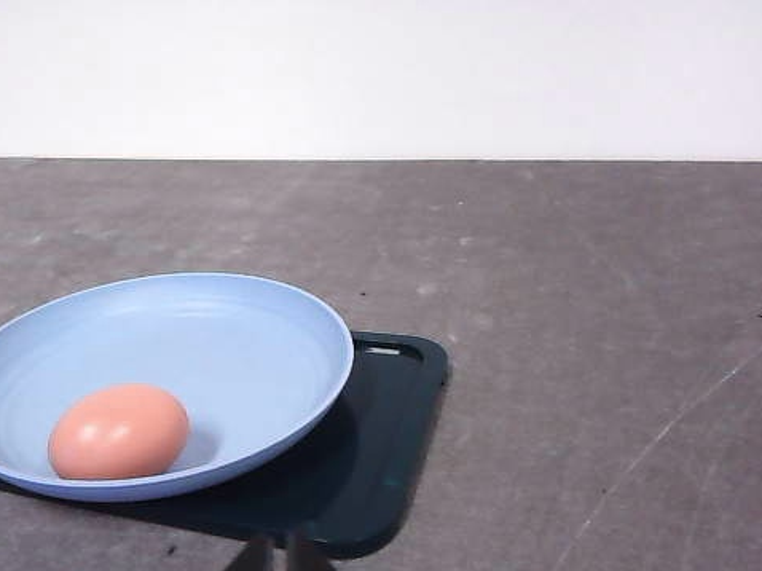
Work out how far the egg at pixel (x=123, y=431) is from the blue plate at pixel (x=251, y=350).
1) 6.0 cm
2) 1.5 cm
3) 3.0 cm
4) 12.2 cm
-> 4
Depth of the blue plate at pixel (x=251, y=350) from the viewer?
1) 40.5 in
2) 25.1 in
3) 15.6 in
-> 3
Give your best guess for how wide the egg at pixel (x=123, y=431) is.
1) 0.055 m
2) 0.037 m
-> 1
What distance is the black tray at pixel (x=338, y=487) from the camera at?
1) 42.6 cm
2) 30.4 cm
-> 2
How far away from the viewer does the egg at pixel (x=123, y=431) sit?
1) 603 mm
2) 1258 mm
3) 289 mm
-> 3
